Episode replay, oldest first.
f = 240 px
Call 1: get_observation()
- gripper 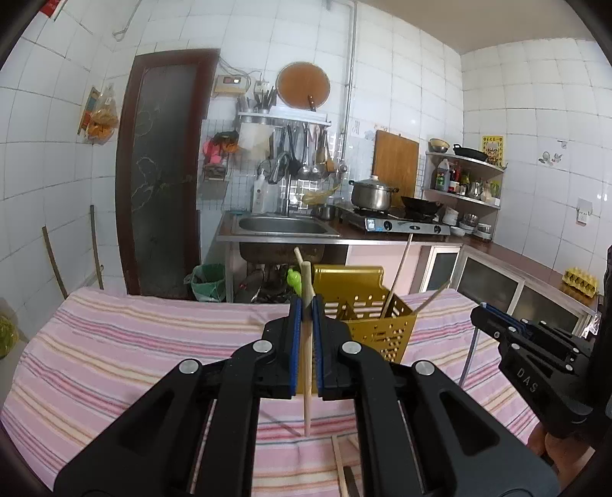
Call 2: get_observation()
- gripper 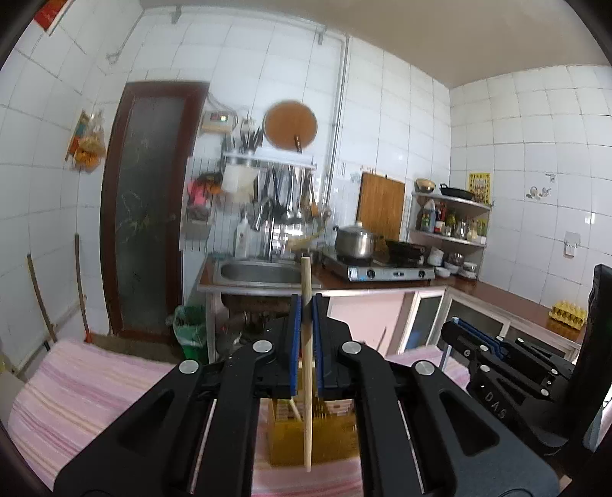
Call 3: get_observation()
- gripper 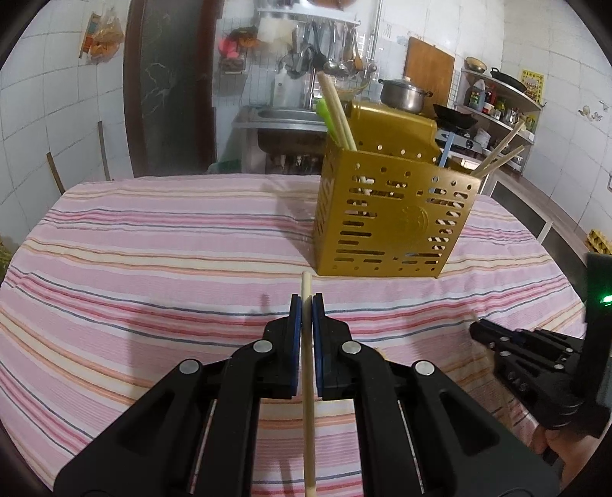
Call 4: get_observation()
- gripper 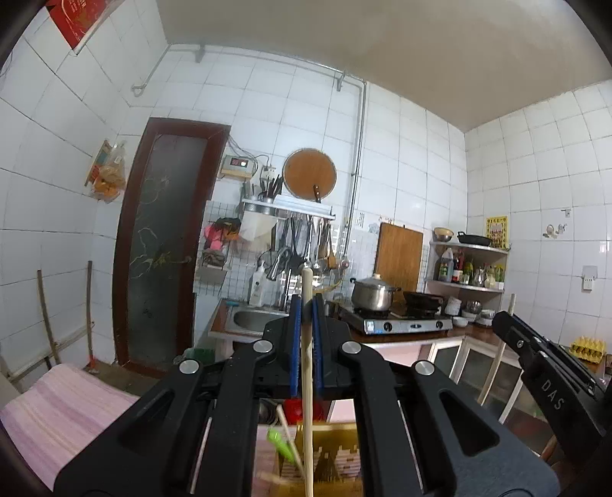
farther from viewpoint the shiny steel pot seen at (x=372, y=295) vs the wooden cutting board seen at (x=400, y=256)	the wooden cutting board
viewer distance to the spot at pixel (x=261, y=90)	148 centimeters
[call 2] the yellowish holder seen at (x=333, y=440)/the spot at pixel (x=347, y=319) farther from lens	the spot at pixel (x=347, y=319)
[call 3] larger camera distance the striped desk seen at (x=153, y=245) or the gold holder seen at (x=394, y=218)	the striped desk
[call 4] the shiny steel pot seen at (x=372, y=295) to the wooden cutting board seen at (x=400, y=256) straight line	63 centimeters
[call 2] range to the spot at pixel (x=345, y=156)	162 centimeters
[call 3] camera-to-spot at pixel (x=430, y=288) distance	23 centimeters
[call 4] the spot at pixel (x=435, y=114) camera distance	190 centimeters
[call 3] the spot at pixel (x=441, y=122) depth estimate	117 centimeters
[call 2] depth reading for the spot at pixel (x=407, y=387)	6 centimeters
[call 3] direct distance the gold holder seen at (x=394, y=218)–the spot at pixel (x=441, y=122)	145 centimeters
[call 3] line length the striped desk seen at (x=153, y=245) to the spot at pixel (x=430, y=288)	32 centimeters
